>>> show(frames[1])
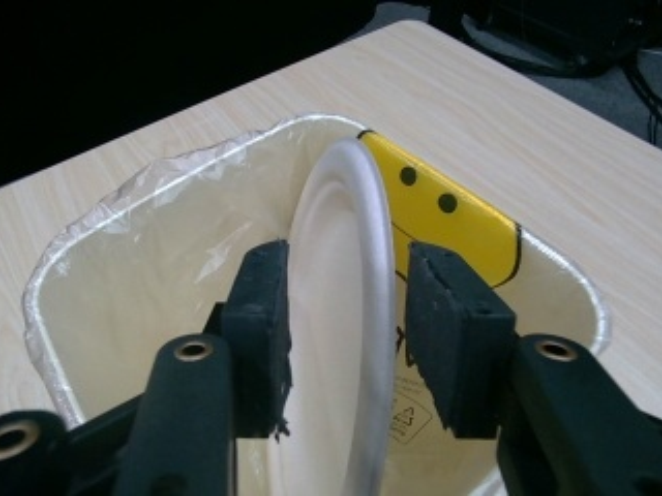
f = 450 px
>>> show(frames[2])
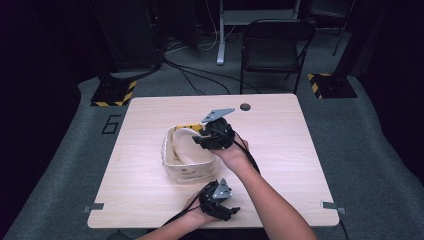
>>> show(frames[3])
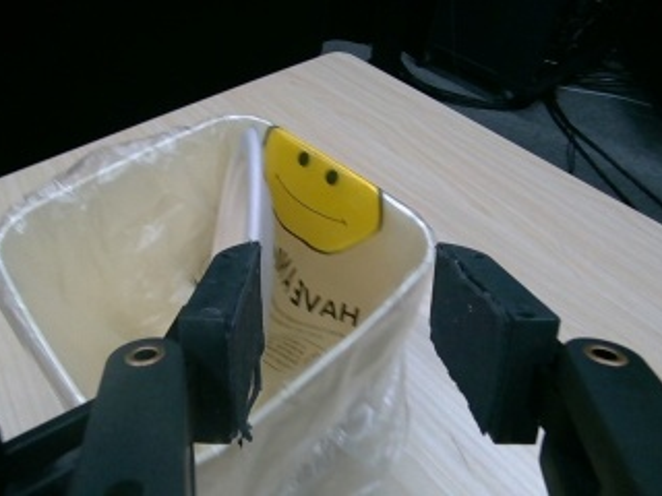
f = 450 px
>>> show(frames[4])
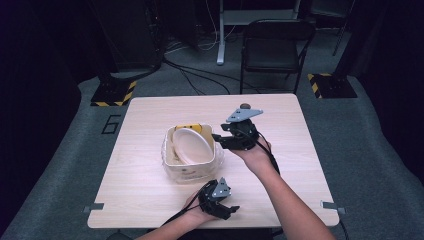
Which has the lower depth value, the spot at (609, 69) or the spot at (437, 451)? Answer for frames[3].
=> spot at (437, 451)
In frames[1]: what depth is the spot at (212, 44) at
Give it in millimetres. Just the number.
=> 1179
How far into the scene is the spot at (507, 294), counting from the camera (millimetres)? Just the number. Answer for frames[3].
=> 80
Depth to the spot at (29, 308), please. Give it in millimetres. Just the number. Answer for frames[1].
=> 151
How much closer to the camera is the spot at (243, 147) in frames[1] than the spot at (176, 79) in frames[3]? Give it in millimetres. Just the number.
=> 1050
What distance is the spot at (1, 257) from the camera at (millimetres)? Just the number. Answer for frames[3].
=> 187
